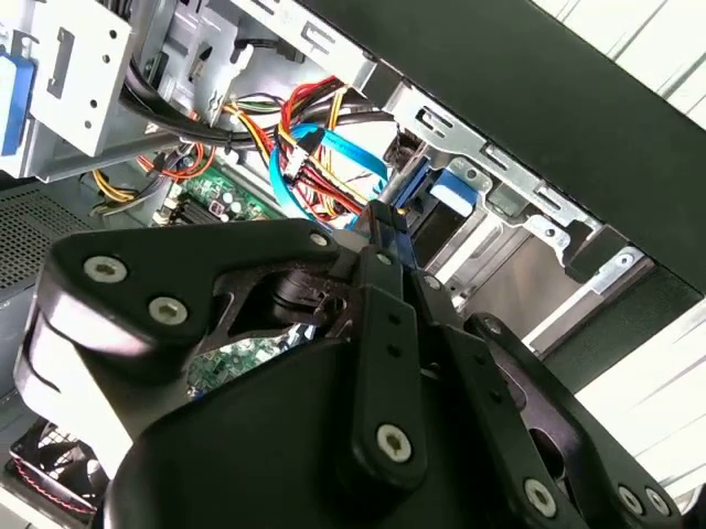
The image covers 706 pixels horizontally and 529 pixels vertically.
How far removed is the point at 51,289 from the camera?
0.069m

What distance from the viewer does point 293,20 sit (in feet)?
0.459

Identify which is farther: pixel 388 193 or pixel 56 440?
pixel 56 440

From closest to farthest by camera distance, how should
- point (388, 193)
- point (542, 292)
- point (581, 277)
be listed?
point (581, 277)
point (388, 193)
point (542, 292)

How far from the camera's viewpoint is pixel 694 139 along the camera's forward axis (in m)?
0.123

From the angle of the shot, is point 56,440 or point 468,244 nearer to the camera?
point 468,244

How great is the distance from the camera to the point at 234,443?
62 mm

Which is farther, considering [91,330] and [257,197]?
[257,197]

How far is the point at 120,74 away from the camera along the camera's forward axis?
6.78 inches

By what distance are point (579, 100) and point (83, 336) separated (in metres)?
0.136

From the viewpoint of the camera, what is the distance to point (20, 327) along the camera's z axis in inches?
12.04

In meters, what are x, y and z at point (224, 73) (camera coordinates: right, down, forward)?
(-0.077, -0.115, 0.263)

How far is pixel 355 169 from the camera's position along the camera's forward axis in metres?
0.312

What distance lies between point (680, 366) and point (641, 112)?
29.4 cm

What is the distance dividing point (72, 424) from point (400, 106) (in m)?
0.124

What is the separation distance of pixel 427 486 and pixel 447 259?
11.7cm

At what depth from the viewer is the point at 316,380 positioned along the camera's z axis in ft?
0.258

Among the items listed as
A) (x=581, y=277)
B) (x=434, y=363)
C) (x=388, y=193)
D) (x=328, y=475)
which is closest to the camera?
(x=328, y=475)

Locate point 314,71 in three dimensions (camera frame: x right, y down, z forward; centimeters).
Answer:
(-2.6, -13.5, 30.5)

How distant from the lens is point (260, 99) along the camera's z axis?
11.94 inches

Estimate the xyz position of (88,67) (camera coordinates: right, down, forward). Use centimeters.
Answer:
(-10.5, -7.8, 17.2)

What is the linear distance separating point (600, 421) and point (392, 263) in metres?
0.338

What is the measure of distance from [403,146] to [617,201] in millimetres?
166
